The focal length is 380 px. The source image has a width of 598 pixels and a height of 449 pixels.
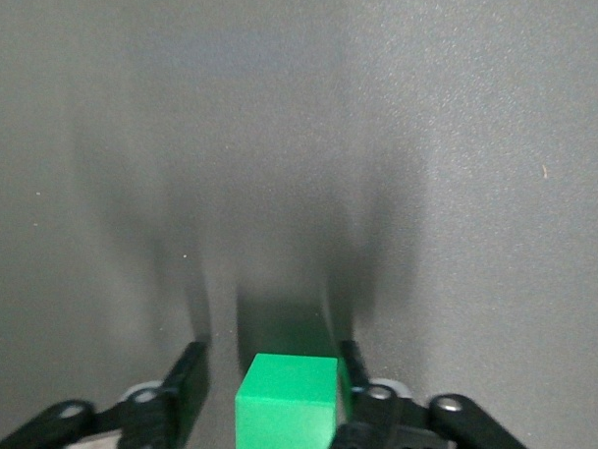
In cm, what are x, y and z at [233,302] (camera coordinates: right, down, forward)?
(-2.8, 3.3, 16.1)

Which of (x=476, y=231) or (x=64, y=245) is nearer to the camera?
(x=476, y=231)

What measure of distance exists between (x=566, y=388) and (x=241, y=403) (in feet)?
0.416

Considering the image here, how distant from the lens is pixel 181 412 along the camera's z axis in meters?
0.124

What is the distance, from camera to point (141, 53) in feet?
0.506

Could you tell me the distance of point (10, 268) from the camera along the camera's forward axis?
17.2 cm

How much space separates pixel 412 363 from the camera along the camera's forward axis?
15.4 cm

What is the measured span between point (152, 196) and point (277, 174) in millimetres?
54

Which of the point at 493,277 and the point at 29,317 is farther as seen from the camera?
the point at 29,317

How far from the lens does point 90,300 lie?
0.169m

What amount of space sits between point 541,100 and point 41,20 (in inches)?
7.85

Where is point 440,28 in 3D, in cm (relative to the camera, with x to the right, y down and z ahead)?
(5.2, -7.1, 14.0)

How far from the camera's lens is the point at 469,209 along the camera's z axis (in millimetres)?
145

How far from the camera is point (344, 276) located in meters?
0.154

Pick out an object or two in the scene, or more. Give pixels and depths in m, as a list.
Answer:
- green cube (287, 407): 0.126 m

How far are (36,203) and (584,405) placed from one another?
0.798 ft

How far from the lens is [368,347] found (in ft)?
0.512
